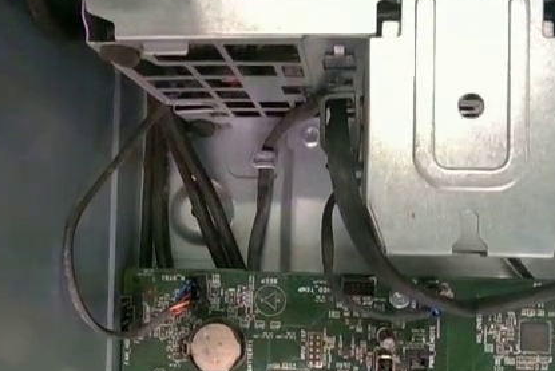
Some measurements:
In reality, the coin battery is 22 millimetres wide.
